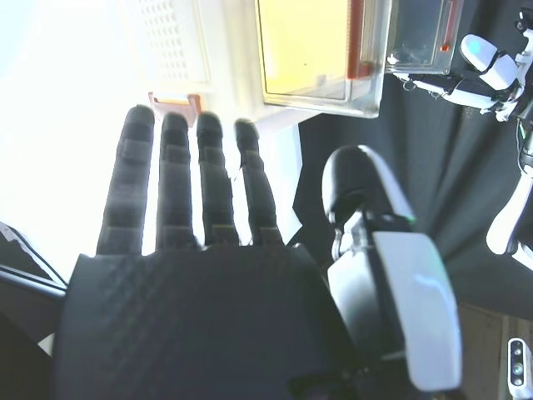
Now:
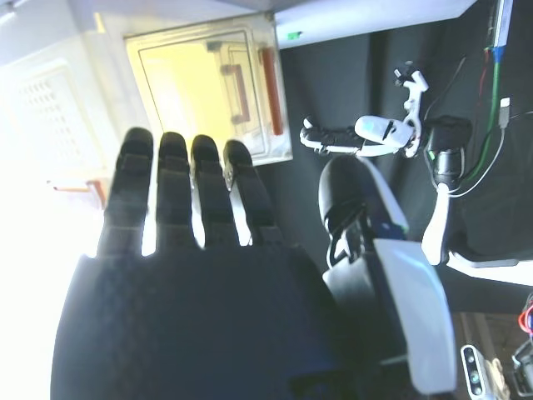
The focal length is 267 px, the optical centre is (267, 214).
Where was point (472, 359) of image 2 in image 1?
[519, 352]
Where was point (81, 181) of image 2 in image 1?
[182, 94]
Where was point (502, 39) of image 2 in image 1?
out of view
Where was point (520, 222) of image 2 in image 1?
out of view
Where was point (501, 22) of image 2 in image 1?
out of view
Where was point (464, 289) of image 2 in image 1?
[517, 292]
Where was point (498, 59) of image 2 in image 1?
out of view
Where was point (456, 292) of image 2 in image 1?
[508, 294]
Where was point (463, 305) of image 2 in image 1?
[511, 308]
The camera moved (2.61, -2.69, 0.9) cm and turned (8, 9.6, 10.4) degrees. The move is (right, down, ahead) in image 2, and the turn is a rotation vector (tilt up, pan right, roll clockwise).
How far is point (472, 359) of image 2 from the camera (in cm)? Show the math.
In image 1: (519, 352)
Lens distortion: too large to triangulate
Depth ≈ 34.5 cm
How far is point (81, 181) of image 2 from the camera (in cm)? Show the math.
In image 1: (182, 94)
Lens distortion: too large to triangulate
Depth ≈ 21.2 cm
